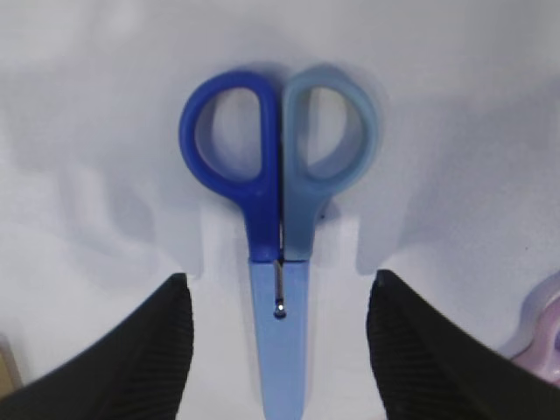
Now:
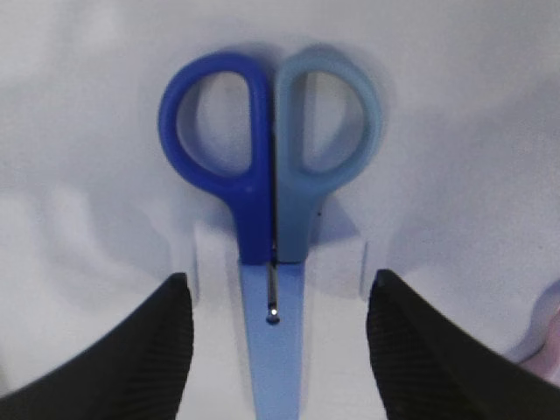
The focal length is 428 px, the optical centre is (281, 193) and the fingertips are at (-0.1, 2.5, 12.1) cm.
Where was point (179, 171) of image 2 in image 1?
[196, 175]
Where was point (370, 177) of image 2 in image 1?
[369, 183]
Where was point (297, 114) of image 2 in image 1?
[303, 125]
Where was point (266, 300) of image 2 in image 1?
[274, 296]
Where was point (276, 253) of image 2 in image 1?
[283, 252]
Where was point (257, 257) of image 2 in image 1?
[266, 256]
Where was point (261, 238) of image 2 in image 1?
[269, 238]
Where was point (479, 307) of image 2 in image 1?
[471, 304]
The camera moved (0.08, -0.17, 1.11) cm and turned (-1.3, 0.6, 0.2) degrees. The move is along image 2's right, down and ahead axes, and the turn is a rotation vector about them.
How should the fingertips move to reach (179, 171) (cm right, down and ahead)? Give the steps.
Match in image 1: (196, 175)
Lens distortion: small
Corrected for the turn = (196, 175) rotated by (1.3, -0.6, -0.2) degrees = (191, 166)
Parallax in x = 191 - 179 = 12 px
Pixels from centre = 191 - 281 = -90 px
Depth = (focal length * move right - pixels from centre * move ahead) / parallax = (428 * 0.08 - (-90) * 1.11) / 12 = (34.24 - (-99.9)) / 12 = 134.14 / 12 = 11.2 cm
Right of the camera = (x - centre x) * depth / focal length = (179 - 281) * 11.2 / 428 = -2.7 cm
Down from the camera = (y - centre y) * depth / focal length = (171 - 193) * 11.2 / 428 = -0.6 cm
From the fingertips = (right, down, depth) - fingertips = (-2.7, -0.6, 11.2) - (-0.1, 2.5, 12.1) = (-2.6, -3.1, -0.9) cm
Would the fingertips close on that exact spot? no
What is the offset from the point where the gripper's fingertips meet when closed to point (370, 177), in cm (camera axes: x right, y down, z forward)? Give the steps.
Match in image 1: (369, 183)
Lens distortion: small
Corrected for the turn = (369, 183) rotated by (1.3, -0.6, -0.2) degrees = (364, 173)
Parallax in x = 364 - 370 = -6 px, too small to triangulate
Depth ≈ 11.3 cm
Right of the camera = (x - centre x) * depth / focal length = (370 - 281) * 11.3 / 428 = 2.3 cm
Down from the camera = (y - centre y) * depth / focal length = (177 - 193) * 11.3 / 428 = -0.4 cm
From the fingertips = (right, down, depth) - fingertips = (2.3, -0.4, 11.3) - (-0.1, 2.5, 12.1) = (2.4, -2.9, -0.8) cm
Would the fingertips close on that exact spot? no
